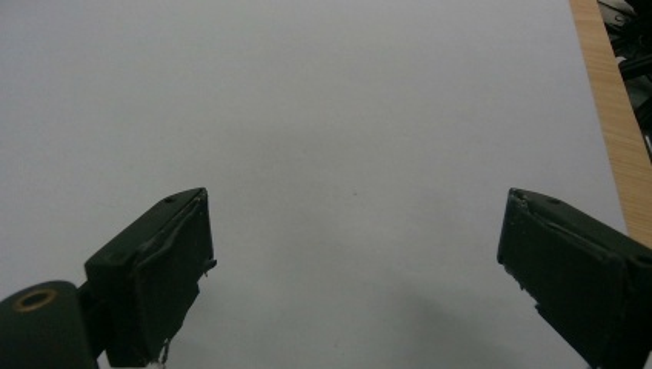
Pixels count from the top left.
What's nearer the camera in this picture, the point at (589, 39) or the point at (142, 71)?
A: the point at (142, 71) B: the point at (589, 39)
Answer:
A
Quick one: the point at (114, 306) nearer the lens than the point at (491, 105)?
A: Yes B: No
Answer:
A
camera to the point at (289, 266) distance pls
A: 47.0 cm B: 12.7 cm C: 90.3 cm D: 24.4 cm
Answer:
B
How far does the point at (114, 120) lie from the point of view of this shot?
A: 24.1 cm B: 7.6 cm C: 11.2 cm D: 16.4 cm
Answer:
D
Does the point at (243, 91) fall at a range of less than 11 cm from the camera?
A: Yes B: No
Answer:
B
